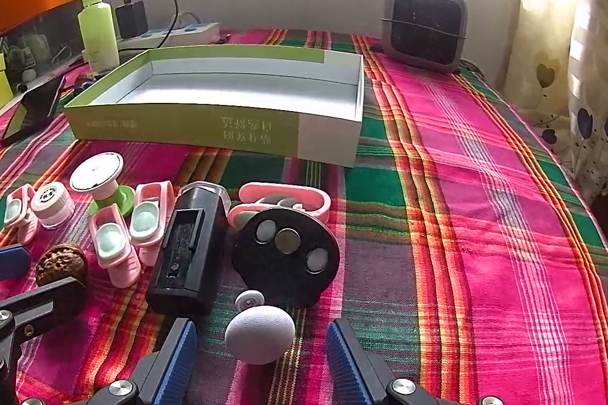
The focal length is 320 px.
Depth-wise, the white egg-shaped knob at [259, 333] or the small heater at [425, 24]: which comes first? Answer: white egg-shaped knob
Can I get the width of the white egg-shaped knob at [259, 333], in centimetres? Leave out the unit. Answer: 2.4
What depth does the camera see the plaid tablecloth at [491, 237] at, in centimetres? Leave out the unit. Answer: 15.3
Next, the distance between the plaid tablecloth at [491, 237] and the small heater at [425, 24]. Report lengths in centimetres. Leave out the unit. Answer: 33.1
